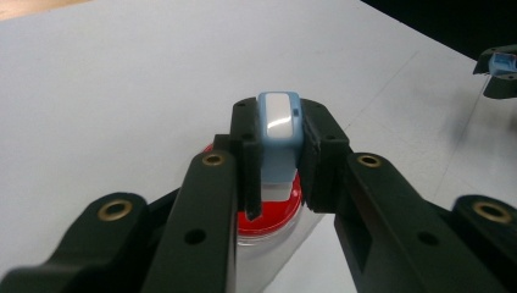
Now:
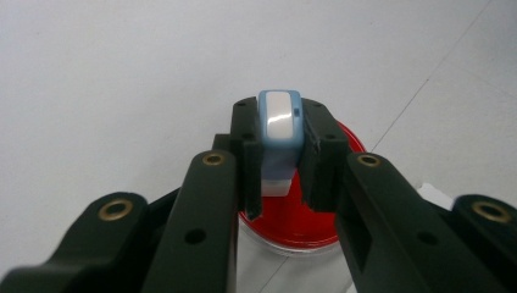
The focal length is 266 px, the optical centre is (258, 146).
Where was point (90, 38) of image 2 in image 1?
[87, 67]
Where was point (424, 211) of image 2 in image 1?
on the gripper
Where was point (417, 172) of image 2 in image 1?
hidden
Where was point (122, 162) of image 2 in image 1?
[106, 167]
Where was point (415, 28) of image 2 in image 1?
[343, 88]
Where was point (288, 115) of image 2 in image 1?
moved
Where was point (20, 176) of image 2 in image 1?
[11, 171]
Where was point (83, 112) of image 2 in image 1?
[75, 125]
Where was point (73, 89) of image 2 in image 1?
[68, 106]
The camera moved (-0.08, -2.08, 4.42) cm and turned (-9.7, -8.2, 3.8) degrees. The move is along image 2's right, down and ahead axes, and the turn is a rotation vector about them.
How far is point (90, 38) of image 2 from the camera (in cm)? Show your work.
Match in image 1: (87, 67)
Lens distortion: small
Without the rotation = (87, 67) rotated by (9.7, 8.2, -3.8) degrees = (122, 34)
Parallax in x = 122 − 90 = 32 px
Pixels from centre = 122 − 258 = -136 px
Depth = (focal length × move right − pixels from centre × move ahead) ÷ parallax = (266 × (-0.08) − (-136) × 4.42) ÷ 32 = (-21.28 − (-601.12)) ÷ 32 = 579.84 ÷ 32 = 18.1 cm
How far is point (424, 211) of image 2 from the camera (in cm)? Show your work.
Match in image 1: it moves with the camera, so can't triangulate
Estimated depth ≈ 5.9 cm
